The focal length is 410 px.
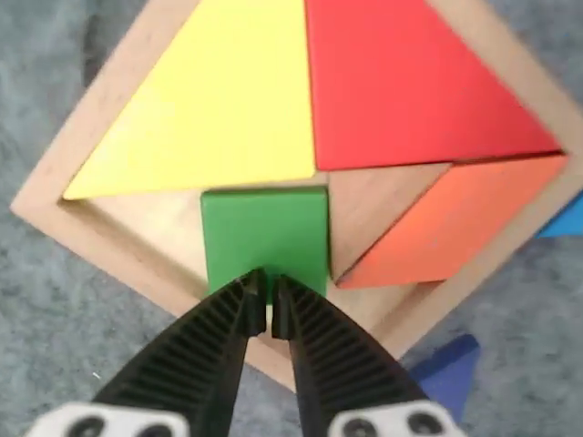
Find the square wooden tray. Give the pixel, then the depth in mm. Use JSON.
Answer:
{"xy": [68, 205], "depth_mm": 120}

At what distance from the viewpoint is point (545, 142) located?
0.393ft

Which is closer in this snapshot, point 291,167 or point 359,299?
point 291,167

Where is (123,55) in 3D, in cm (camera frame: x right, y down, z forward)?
(-4.1, -4.0, 10.4)

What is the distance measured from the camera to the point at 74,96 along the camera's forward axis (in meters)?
0.118

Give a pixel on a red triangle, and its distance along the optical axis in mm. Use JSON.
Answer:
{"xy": [401, 82], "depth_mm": 111}

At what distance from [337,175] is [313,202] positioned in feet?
0.034

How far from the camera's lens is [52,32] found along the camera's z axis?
11.2 centimetres

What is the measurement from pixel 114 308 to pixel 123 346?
0.016 meters

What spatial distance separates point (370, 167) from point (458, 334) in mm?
77

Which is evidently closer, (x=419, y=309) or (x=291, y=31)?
(x=291, y=31)

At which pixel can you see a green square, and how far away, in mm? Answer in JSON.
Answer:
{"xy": [264, 232], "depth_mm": 124}

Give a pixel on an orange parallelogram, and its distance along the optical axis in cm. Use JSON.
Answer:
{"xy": [446, 223], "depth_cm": 12.6}

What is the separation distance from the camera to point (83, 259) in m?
0.135

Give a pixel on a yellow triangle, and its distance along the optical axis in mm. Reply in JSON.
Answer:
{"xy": [219, 100], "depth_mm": 109}

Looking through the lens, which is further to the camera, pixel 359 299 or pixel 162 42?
pixel 359 299

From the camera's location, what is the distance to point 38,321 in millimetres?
141

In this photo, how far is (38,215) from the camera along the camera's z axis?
0.390 feet

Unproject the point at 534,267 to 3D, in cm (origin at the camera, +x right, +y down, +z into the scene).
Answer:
(8.6, 1.8, 14.4)

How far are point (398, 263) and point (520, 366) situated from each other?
74mm

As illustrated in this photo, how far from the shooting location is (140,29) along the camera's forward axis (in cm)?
10.2

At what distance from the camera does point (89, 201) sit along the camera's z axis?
0.124m
